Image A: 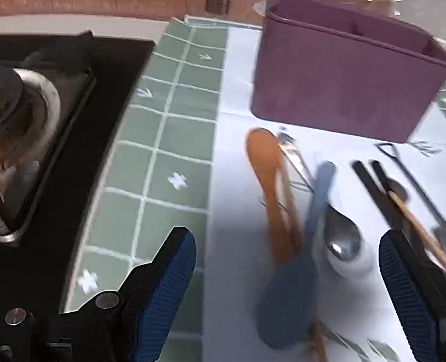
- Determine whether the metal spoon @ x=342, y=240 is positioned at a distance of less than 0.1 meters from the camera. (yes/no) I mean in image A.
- No
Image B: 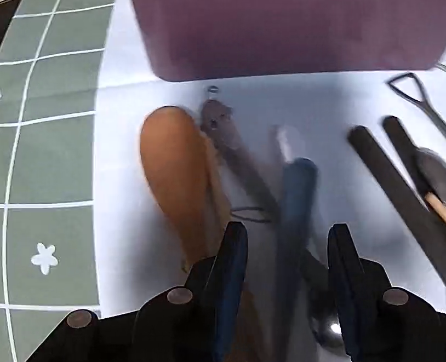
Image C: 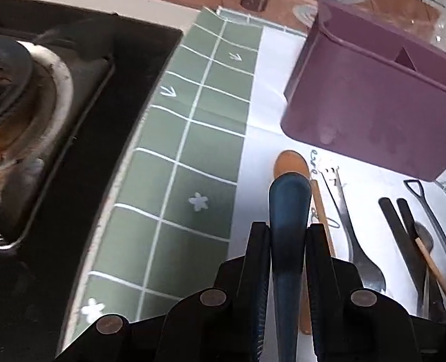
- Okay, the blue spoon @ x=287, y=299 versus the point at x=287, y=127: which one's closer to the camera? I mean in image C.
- The blue spoon @ x=287, y=299 sits closer.
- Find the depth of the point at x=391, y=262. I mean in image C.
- The depth is 0.240 meters.
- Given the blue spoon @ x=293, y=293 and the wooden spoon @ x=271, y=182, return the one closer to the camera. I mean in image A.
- Closer: the blue spoon
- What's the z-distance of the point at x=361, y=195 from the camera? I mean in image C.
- Somewhere near 0.275 meters.
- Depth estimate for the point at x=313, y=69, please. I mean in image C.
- Around 0.240 meters.
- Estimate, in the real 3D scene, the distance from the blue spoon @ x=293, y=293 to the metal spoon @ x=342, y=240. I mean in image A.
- roughly 0.069 meters
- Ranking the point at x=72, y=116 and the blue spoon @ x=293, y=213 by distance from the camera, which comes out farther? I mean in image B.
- The point at x=72, y=116 is the farther one.
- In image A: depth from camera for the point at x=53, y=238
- The depth is 0.214 meters.
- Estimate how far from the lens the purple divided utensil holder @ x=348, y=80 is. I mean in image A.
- Its depth is about 0.274 meters.
